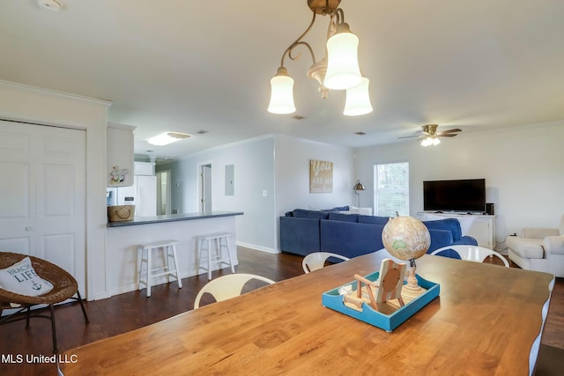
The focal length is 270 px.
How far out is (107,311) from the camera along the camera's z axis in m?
2.77

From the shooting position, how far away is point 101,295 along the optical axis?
3098mm

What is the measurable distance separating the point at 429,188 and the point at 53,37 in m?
6.17

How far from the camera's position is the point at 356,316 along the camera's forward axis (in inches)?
40.5

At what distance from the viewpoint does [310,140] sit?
19.2 feet

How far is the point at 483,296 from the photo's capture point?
1.24m

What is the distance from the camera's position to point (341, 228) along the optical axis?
14.0 ft

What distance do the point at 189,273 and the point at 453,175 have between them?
5.36m

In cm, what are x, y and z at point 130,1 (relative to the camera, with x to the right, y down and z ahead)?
(-87, -108, 157)

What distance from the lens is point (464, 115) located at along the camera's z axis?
13.3ft

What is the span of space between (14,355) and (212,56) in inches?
107

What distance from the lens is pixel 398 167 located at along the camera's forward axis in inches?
255

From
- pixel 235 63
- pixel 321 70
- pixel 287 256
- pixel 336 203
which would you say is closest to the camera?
pixel 321 70

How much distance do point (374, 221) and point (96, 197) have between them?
12.0 ft

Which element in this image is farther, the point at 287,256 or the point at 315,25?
the point at 287,256

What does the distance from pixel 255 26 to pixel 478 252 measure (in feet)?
7.52

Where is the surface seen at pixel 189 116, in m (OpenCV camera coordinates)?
(-1.33, -1.02, 3.88)

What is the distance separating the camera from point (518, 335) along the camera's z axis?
907 millimetres

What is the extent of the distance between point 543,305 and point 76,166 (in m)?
3.93

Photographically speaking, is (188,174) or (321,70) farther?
(188,174)

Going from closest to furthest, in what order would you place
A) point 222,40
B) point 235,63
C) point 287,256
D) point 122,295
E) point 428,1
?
1. point 428,1
2. point 222,40
3. point 235,63
4. point 122,295
5. point 287,256

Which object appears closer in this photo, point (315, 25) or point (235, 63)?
point (315, 25)

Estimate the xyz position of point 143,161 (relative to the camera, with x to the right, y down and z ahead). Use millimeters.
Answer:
(-4064, -774, 7965)
